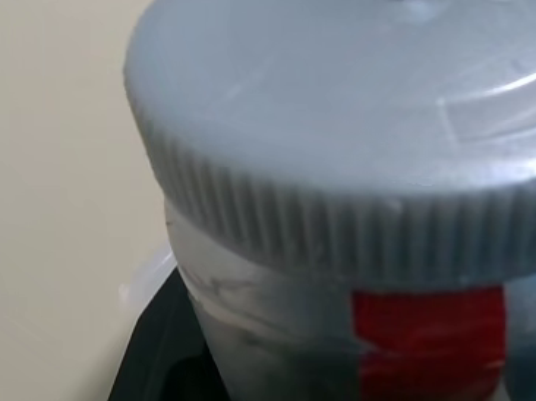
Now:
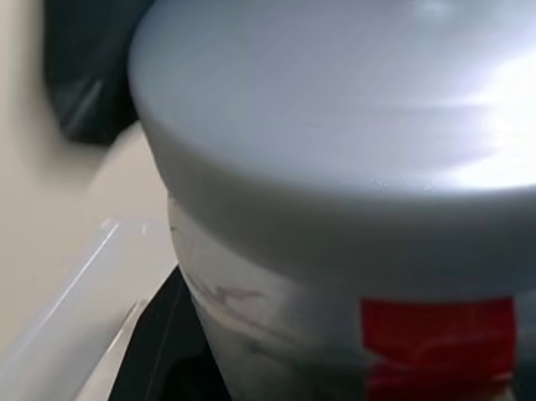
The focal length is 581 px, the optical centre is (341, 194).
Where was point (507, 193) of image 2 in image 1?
moved
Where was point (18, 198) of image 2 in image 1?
hidden
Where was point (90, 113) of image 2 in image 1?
moved
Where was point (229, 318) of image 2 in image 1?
on the gripper
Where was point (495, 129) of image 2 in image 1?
moved
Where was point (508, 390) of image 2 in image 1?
on the gripper
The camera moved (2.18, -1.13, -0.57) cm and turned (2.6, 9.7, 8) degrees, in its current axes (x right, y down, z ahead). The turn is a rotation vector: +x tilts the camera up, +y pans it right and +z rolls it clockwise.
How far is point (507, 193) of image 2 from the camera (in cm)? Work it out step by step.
Same point in image 1: it moved, so can't triangulate
Depth by eye ≈ 5.1 cm
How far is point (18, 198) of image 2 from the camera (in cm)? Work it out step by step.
Same point in image 1: hidden, so can't triangulate
Depth by eye ≈ 30.1 cm
